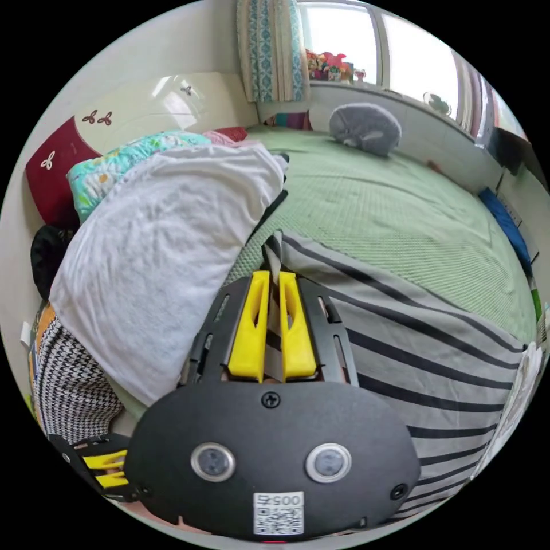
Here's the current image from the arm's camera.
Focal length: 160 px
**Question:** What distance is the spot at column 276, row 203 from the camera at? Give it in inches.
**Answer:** 10.6 in

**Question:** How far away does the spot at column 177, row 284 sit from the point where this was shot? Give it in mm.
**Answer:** 135 mm

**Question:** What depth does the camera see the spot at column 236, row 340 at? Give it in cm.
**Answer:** 7.0 cm

